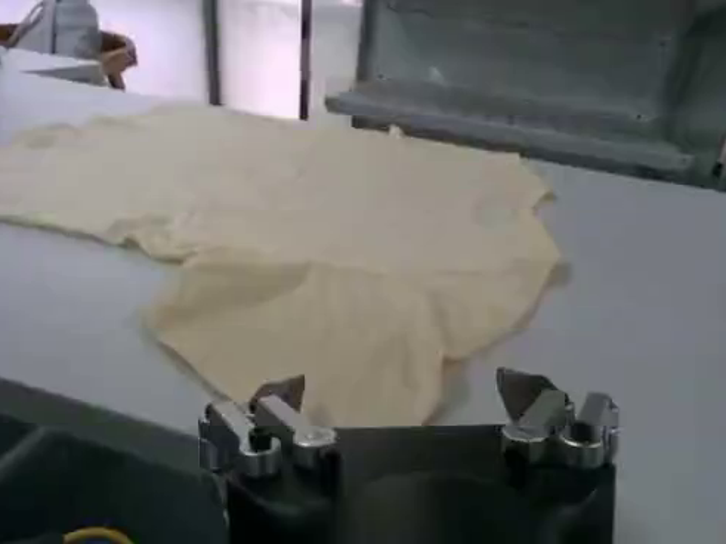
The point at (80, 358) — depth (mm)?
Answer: 254 millimeters
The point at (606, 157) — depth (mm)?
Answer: 1121 millimeters
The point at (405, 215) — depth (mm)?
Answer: 452 millimeters
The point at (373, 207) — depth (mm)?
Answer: 462 millimeters
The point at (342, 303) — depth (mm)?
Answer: 312 millimeters
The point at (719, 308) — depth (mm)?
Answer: 346 millimeters
